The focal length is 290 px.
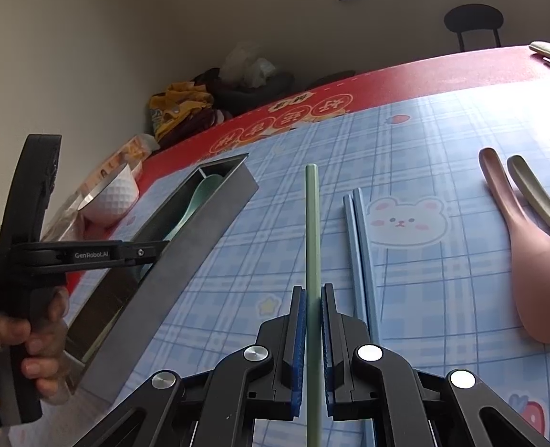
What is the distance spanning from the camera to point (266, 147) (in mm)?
412

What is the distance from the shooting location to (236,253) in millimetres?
255

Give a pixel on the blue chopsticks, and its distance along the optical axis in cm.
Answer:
(358, 243), 18.9 cm

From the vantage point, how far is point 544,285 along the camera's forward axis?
90mm

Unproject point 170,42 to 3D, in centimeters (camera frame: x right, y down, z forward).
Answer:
(-53.0, -85.8, 116.2)

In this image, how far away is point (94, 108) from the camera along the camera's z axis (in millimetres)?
859

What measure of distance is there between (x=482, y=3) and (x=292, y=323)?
1341 mm

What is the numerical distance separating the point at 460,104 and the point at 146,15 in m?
1.40

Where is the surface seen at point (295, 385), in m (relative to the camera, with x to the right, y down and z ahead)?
(0.004, 0.043, 0.070)

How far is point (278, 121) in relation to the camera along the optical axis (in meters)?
0.49

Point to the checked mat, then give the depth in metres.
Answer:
[469, 335], 0.111 metres

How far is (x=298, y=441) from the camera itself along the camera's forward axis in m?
0.11

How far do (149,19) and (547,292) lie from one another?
5.099 ft

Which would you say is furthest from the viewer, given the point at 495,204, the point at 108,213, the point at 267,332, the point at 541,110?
the point at 108,213

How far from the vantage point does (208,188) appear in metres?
0.33

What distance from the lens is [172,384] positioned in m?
0.07

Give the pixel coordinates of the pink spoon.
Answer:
[533,271]

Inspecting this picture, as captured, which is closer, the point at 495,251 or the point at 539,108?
the point at 495,251

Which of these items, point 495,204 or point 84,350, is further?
point 84,350

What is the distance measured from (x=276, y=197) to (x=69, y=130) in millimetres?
896
